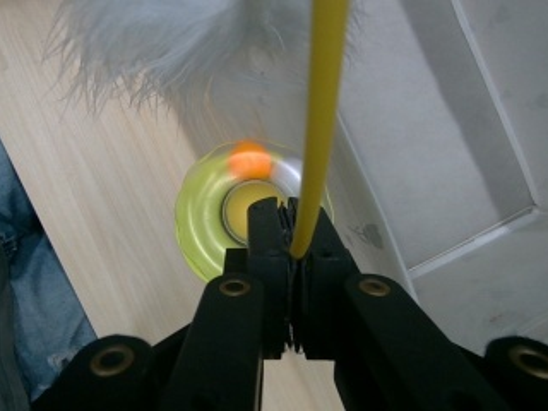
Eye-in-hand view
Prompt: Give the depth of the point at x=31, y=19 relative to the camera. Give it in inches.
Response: ~15.1 inches

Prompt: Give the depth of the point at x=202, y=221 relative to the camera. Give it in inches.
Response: ~6.8 inches

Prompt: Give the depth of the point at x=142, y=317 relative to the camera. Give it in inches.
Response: ~15.9 inches

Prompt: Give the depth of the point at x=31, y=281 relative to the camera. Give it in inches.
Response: ~16.3 inches

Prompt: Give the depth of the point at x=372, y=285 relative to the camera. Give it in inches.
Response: ~3.1 inches

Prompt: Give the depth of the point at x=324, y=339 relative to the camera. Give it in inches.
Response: ~3.4 inches

